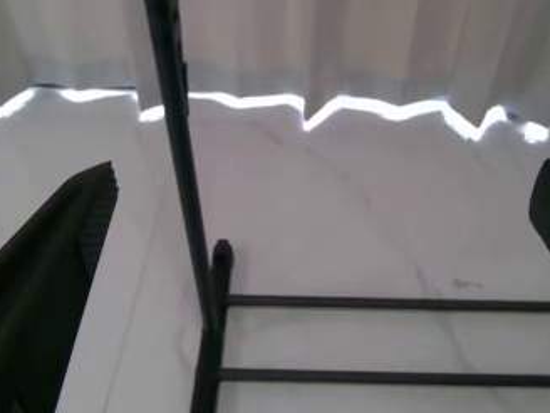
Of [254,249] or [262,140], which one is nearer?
[254,249]

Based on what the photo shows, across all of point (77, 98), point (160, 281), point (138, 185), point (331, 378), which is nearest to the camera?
point (331, 378)

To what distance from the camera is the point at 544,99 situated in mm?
1299

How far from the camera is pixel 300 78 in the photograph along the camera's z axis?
133.1cm

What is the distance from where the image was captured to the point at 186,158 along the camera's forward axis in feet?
1.92

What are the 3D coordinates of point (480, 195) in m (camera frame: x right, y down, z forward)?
(0.459, -0.024, 1.188)

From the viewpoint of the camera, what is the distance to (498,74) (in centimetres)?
126.2

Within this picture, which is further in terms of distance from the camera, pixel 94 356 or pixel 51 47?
pixel 51 47

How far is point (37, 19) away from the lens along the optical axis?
1.28 meters

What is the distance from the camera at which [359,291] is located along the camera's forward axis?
3.290 ft

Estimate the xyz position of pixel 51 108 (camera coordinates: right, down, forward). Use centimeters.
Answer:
(-57.7, -25.5, 139.5)

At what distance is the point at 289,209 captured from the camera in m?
1.15

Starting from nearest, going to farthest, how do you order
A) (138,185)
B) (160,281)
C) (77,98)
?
(160,281), (138,185), (77,98)

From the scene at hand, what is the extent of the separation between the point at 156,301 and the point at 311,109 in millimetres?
628

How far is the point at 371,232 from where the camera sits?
110.4cm

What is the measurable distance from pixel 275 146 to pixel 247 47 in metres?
0.25

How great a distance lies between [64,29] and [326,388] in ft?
3.33

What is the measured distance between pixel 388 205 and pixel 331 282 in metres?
0.25

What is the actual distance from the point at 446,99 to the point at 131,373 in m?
1.00

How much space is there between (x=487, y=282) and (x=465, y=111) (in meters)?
0.51

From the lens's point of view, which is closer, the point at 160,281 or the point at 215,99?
the point at 160,281

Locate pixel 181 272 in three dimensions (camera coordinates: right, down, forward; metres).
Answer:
(-0.173, 0.125, 1.026)

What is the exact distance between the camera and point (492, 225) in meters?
1.12
